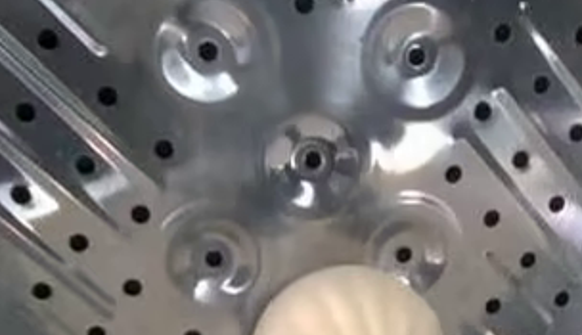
range to the surface at 345,236 (centimeters): 23
lens-to-surface at 454,184 distance (centimeters): 23
lens-to-surface at 157,257 distance (centimeters): 23
the surface at 14,312 camera depth (centimeters): 23
the surface at 314,312 range from camera (centimeters): 24
camera depth of the surface at 125,81 (centimeters): 22
